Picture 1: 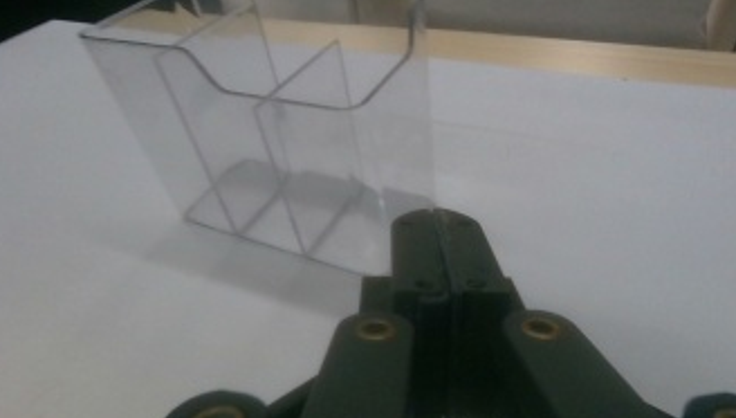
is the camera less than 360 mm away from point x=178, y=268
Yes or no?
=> yes
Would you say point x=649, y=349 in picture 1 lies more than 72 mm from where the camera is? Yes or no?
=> yes
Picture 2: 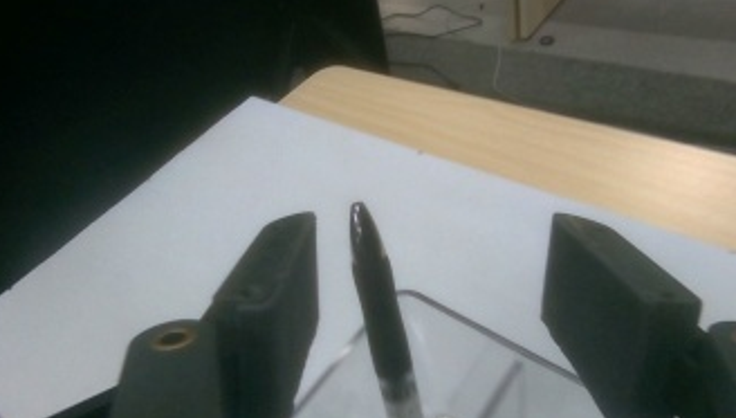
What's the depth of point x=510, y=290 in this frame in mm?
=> approx. 262 mm
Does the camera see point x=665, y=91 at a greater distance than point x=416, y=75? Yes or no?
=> no
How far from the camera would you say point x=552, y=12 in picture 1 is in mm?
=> approx. 2022 mm
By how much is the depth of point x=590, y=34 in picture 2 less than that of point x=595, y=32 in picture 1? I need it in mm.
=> 266 mm
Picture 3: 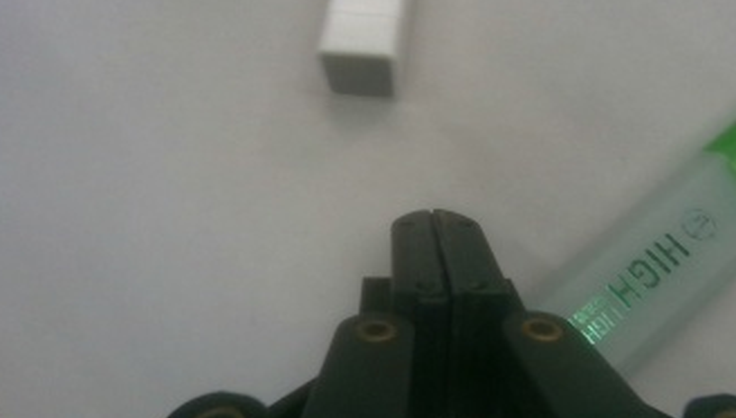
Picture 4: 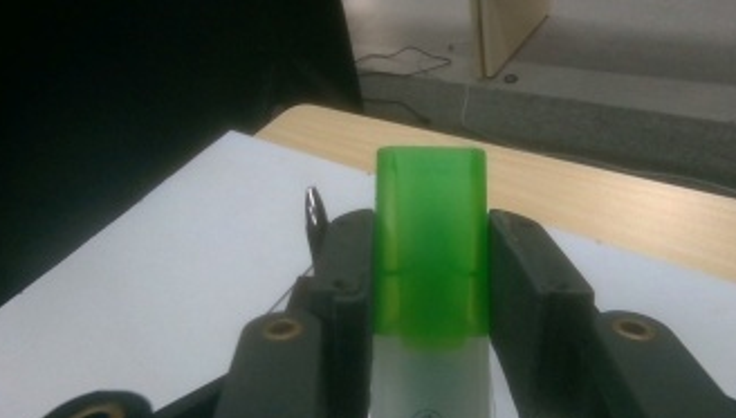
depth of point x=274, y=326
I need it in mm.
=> approx. 70 mm
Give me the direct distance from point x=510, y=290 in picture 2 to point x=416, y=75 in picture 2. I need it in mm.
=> approx. 1708 mm
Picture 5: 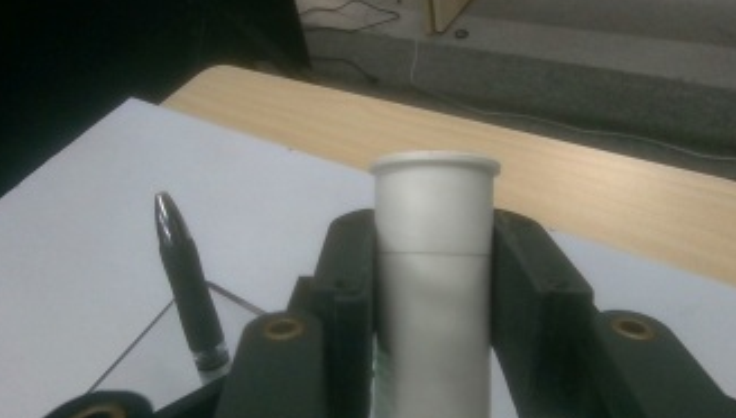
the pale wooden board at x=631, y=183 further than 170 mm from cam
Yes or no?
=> yes
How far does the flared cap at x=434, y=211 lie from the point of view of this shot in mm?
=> approx. 75 mm
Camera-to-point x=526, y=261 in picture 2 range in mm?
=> approx. 273 mm
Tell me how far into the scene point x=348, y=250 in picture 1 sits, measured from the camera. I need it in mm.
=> approx. 219 mm
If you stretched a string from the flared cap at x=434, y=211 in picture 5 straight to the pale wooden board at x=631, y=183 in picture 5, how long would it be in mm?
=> approx. 297 mm
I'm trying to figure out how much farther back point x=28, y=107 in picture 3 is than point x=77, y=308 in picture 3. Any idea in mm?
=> approx. 24 mm
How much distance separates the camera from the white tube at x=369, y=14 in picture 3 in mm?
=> approx. 118 mm
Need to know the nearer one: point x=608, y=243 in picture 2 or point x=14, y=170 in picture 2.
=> point x=608, y=243 in picture 2
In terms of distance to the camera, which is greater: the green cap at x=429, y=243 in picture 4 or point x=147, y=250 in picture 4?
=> point x=147, y=250 in picture 4
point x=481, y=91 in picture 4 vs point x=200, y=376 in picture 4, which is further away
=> point x=481, y=91 in picture 4
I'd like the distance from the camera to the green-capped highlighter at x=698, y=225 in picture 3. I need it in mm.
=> approx. 103 mm
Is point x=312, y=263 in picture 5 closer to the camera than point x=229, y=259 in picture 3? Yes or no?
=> no
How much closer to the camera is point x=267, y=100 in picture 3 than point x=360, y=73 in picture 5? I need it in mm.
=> 1710 mm
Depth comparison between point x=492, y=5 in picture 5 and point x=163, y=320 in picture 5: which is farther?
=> point x=492, y=5 in picture 5
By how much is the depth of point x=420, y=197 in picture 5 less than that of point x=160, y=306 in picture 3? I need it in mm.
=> 44 mm
